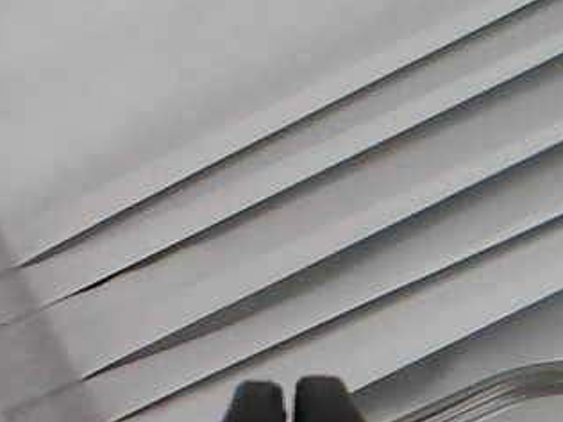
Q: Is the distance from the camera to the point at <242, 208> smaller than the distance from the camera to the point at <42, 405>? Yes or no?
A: no
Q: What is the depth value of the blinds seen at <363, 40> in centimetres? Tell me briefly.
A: Somewhere near 66.4 centimeters.
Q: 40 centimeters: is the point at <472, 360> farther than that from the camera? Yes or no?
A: yes
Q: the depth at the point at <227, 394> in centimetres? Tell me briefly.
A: Looks like 73.9 centimeters.
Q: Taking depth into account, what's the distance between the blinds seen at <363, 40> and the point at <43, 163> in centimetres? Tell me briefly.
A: Around 25.4 centimeters, point to point.
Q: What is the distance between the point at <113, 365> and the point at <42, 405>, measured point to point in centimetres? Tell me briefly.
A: Straight line: 13.4 centimeters.
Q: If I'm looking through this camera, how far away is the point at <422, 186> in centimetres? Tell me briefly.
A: Maybe 70.6 centimeters.
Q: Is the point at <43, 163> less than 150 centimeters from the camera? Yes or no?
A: yes
